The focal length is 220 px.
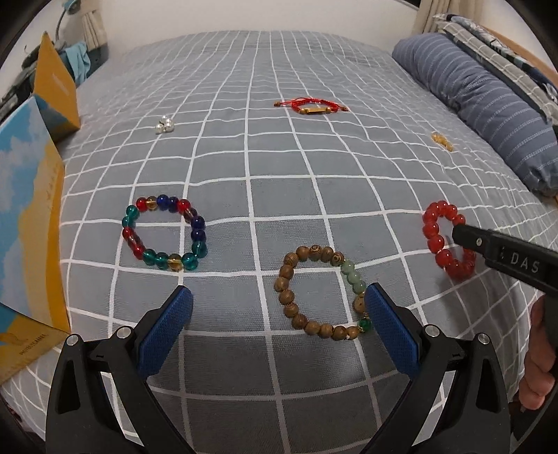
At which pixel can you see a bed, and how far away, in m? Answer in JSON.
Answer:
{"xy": [265, 196], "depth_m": 0.152}

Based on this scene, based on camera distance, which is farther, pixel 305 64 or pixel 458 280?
pixel 305 64

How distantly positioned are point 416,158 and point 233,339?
26.2 cm

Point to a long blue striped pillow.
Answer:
[488, 101]

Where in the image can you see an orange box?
[56, 87]

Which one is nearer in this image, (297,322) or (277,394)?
(277,394)

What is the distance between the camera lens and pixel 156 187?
0.15 m

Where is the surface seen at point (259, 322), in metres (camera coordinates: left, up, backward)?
(0.009, -0.050, -0.108)

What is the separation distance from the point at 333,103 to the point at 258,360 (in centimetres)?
32.2

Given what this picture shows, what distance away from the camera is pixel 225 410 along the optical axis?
77 mm

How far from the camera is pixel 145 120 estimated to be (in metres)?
0.22

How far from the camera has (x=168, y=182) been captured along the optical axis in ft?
0.51

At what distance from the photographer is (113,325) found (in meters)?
0.09

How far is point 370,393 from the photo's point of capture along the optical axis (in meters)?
0.08

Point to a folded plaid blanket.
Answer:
[495,42]

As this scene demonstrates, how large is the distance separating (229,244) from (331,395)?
0.352 feet

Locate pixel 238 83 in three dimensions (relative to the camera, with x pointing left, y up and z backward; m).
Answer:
(0.070, 0.265, -0.319)

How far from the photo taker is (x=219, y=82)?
12.63 inches

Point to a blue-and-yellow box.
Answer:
(28, 224)

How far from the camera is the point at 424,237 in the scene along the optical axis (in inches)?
5.65

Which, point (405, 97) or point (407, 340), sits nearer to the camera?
point (407, 340)

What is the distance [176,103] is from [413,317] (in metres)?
0.36
